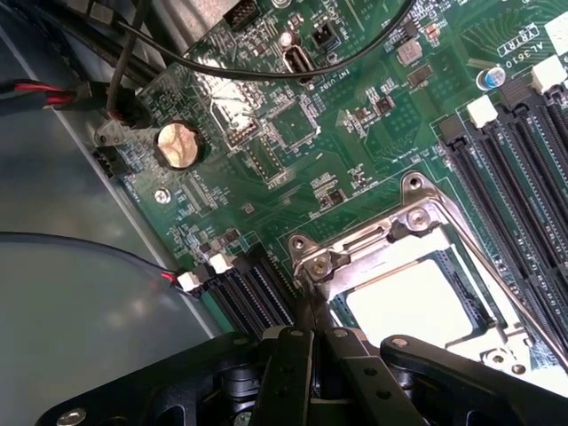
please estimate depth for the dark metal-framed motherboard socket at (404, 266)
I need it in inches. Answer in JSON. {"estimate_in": 5.7}
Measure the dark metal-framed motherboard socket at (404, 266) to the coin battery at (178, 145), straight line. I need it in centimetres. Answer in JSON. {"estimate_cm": 11.1}
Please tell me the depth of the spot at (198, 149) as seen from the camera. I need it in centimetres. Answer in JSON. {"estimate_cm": 15.5}
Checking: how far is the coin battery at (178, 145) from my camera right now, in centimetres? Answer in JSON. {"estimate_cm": 15.6}
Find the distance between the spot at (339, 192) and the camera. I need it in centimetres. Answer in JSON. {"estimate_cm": 15.0}
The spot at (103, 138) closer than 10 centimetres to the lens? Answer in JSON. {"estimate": false}
